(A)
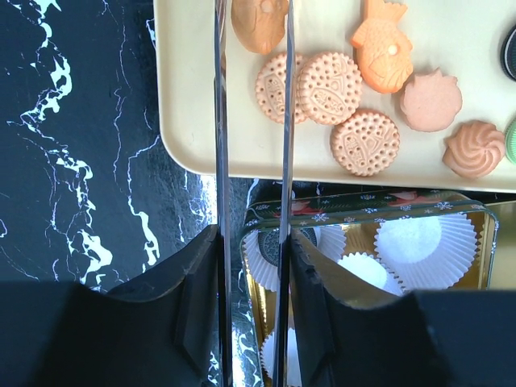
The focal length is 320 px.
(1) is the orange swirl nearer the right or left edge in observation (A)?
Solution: Right.
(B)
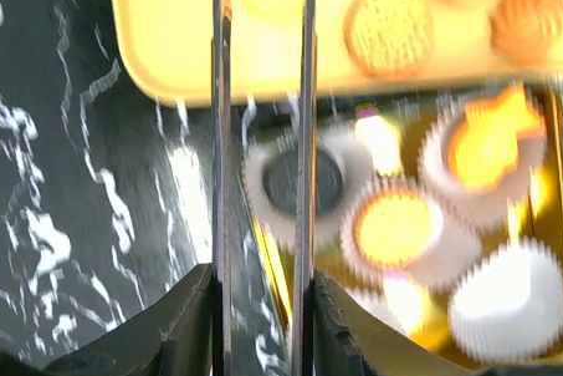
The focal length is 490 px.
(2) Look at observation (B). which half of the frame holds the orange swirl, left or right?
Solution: Right.
